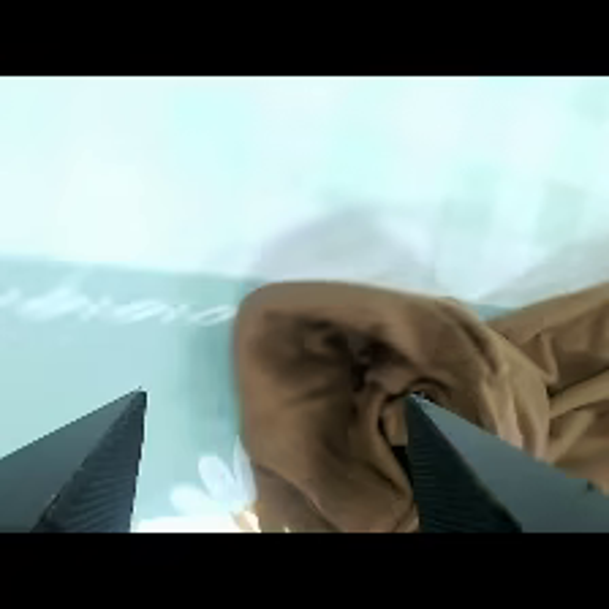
Which sits closer to the camera, the spot at (153,123) or the spot at (229,509), in this frame? -> The spot at (153,123) is the nearer one.
Next, the distance between the spot at (273,148) and the spot at (93,178). -> Close to 7.9 cm.
quick q: the spot at (237,417) farther from cam than the spot at (66,265)? True or false? -> True
Work out how far the spot at (237,417) is from the spot at (66,265). -> About 11.0 cm apart.
The spot at (93,178) is how far from the camera? -> Roughly 24.7 cm from the viewpoint.
